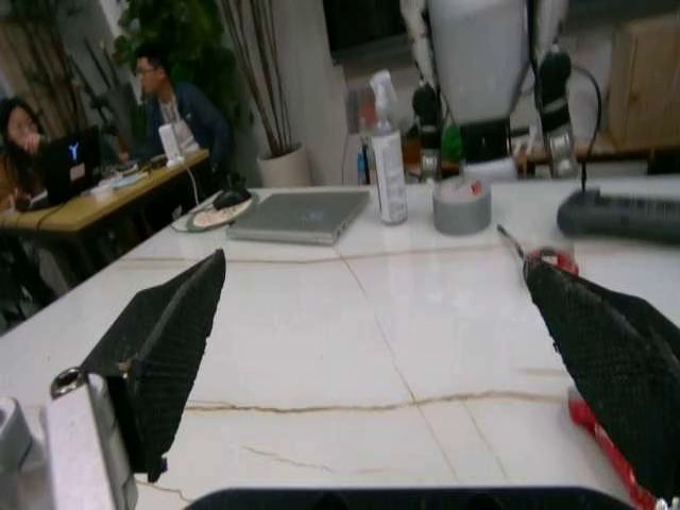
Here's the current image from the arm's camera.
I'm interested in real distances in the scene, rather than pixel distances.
Query: How far is it from the spot at (95,221) over to the spot at (155,55)? Use a full sentence.
Result: From the spot at (95,221) to the spot at (155,55) it is 123.5 cm.
Query: How far is the spot at (155,55) from where the picture was taken? Use a full sentence.
Result: The spot at (155,55) lies at roughly 228.5 cm from the camera.
Query: Any idea how far the spot at (319,396) is from the spot at (498,201)? Use a full sentence.
Result: The actual distance between the spot at (319,396) and the spot at (498,201) is close to 47.0 cm.
Query: Give the depth of the spot at (319,396) relative to the camera. Use a full sentence.
Result: The camera sees the spot at (319,396) at a depth of 40.2 cm.
